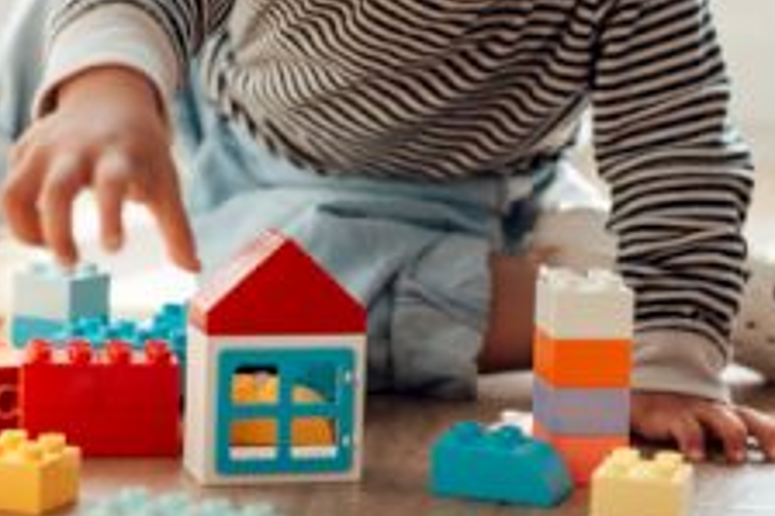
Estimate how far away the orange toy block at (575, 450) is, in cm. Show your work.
Edges: (532, 430), (628, 443)
Actual size ≈ 4.4 cm
Size in pixels = sqrt((628 - 532)^2 + (443 - 430)^2) = 97 px
Focal length ≈ 2210 px
Depth = focal length * actual size / size in pixels = 2210 * 4.4 / 97 = 100.2 cm
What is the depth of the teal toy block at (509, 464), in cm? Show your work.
Edges: (427, 463), (570, 477)
Actual size ≈ 6.2 cm
Size in pixels = sqrt((570 - 427)^2 + (477 - 463)^2) = 144 px
Depth = focal length * actual size / size in pixels = 2210 * 6.2 / 144 = 95.2 cm
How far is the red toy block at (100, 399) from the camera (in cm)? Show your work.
Edges: (19, 399), (181, 399)
Actual size ≈ 7.4 cm
Size in pixels = 181 - 19 = 162 px
Depth = focal length * actual size / size in pixels = 2210 * 7.4 / 162 = 101.0 cm
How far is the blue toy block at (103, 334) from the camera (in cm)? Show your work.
Edges: (28, 340), (182, 372)
Actual size ≈ 7.9 cm
Size in pixels = sqrt((182 - 28)^2 + (372 - 340)^2) = 157 px
Depth = focal length * actual size / size in pixels = 2210 * 7.9 / 157 = 111.2 cm
